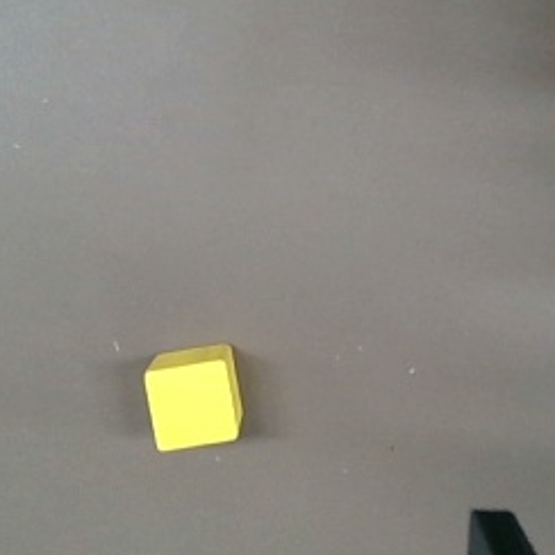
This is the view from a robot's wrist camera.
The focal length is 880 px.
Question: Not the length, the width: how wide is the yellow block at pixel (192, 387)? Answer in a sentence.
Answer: I'd estimate 0.054 m.

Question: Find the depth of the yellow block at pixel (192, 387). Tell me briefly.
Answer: Depth: 0.517 m.

